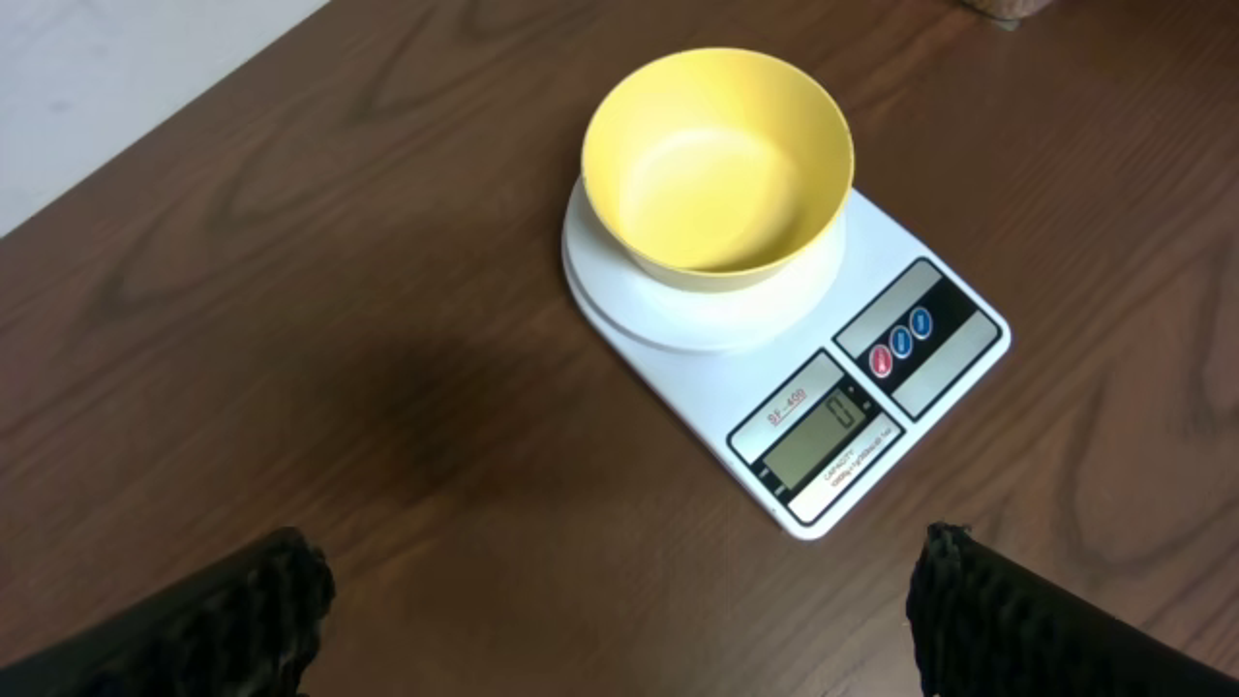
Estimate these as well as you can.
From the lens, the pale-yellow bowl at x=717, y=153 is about 324 mm away.
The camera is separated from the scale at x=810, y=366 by 304 mm.
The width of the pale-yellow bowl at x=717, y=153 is 116 mm.
